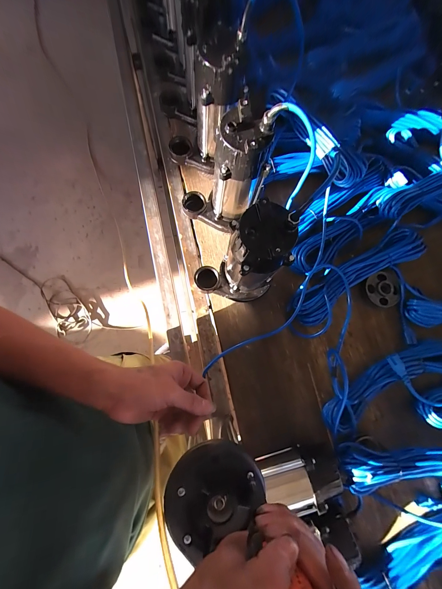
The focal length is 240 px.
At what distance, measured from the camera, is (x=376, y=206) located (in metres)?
0.630

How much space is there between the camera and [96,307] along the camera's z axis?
52.76 inches

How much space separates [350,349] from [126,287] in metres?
1.153

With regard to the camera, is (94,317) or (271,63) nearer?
(271,63)

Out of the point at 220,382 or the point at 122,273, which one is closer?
the point at 220,382

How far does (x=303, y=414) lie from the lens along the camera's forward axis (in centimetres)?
55.4

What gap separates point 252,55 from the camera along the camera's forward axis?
586 mm

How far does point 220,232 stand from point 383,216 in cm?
40.7

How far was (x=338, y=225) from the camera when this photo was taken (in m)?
0.611

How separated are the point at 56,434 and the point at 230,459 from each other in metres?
0.196

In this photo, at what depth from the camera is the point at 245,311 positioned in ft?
1.945

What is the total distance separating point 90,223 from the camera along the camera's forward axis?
1.458 m

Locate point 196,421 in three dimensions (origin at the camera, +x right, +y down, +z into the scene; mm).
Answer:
(-30, 156, 301)

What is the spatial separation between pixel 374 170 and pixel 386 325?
1.318 feet

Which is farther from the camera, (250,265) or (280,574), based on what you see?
(250,265)

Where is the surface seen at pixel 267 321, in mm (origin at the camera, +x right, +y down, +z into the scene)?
(110, 64, 579)

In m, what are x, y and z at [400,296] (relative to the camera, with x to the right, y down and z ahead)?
(0.437, 0.004, 0.593)

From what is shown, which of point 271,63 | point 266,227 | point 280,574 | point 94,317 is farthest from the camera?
point 94,317

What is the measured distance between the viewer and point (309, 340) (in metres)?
0.580

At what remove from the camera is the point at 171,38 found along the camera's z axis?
2.104 ft

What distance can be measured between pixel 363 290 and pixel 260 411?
1.259 ft

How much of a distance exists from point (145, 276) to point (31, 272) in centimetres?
64.7

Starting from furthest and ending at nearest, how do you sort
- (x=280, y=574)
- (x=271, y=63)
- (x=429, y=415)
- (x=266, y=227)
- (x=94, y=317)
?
(x=94, y=317)
(x=271, y=63)
(x=429, y=415)
(x=266, y=227)
(x=280, y=574)
